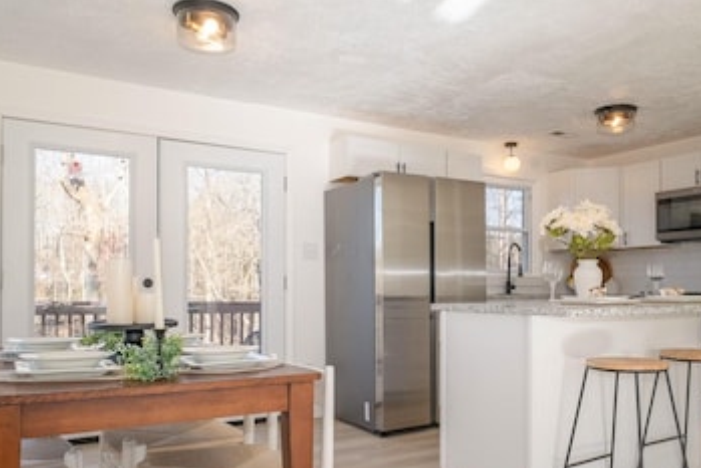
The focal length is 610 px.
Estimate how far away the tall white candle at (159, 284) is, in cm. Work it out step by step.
Opposite edges: (158, 238), (160, 329)
True span ≈ 25.7 cm
Apparent span = √((160 - 158)² + (329 - 238)²) = 91 px
Distance = focal length · true span / apparent span = 610 · 25.7 / 91 = 172.3 cm
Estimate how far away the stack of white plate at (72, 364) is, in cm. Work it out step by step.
Opposite edges: (14, 364), (117, 365)
True span ≈ 26.3 cm
Apparent span = √((117 - 14)² + (365 - 364)²) = 103 px
Distance = focal length · true span / apparent span = 610 · 26.3 / 103 = 155.8 cm
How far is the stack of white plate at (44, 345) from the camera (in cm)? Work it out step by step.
Opposite edges: (1, 347), (76, 342)
True span ≈ 25.8 cm
Apparent span = √((76 - 1)² + (347 - 342)²) = 75 px
Distance = focal length · true span / apparent span = 610 · 25.8 / 75 = 209.8 cm
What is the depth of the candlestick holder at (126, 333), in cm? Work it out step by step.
Opposite edges: (87, 328), (176, 327)
True span ≈ 28.6 cm
Apparent span = √((176 - 87)² + (328 - 327)²) = 89 px
Distance = focal length · true span / apparent span = 610 · 28.6 / 89 = 196.0 cm
